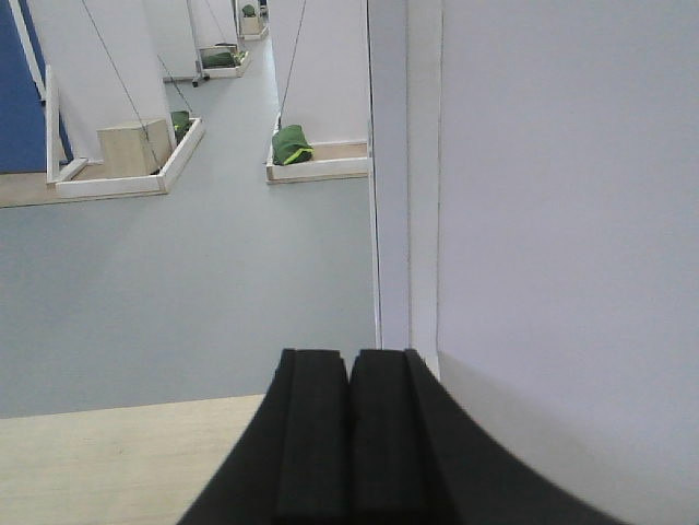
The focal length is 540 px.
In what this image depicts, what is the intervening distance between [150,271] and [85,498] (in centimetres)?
103.8

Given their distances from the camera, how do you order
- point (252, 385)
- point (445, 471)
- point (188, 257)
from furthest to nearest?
point (188, 257) > point (252, 385) > point (445, 471)

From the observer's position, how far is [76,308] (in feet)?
6.098

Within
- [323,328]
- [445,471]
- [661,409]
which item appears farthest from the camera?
[323,328]

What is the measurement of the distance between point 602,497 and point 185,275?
160.8cm

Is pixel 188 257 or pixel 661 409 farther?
pixel 188 257

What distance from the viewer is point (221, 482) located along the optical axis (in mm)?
74

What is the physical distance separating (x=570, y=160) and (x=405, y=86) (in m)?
0.180

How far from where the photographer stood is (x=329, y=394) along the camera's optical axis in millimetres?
94

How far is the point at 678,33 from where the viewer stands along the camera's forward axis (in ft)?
1.537

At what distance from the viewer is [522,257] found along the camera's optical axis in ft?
1.846

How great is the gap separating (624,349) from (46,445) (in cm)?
126.1

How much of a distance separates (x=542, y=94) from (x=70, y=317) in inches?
69.36

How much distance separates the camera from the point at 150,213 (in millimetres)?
2578

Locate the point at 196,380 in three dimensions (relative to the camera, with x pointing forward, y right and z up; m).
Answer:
(1.485, -0.417, -0.367)

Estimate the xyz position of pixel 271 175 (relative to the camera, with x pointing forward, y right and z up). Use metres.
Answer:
(2.856, -0.410, 0.371)

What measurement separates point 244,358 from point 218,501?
1.536 m

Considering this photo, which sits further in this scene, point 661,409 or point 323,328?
point 323,328

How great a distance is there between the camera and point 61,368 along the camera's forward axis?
1.577 m

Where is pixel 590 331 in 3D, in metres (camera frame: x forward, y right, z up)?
(0.613, 0.271, -0.097)

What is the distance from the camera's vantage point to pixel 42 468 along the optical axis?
1.214 meters

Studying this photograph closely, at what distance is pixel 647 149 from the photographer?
1.693ft

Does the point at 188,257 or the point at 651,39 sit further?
the point at 188,257
